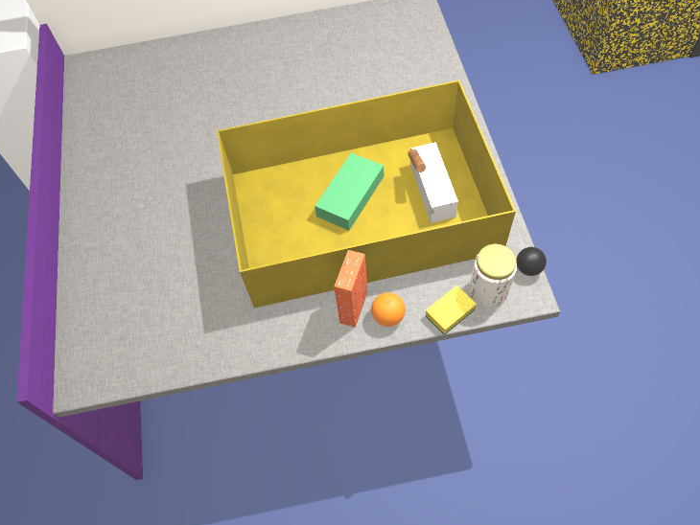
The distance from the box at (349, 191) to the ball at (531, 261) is 0.5 m.
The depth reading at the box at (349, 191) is 1.6 m.
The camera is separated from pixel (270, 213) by 1.7 m.
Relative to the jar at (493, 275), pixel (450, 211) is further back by 0.2 m.
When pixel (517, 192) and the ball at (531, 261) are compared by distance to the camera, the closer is the ball at (531, 261).
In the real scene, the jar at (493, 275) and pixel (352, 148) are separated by 0.6 m, point to point.
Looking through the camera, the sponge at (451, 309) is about 1.5 m away.
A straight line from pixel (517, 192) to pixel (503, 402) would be 0.8 m long.
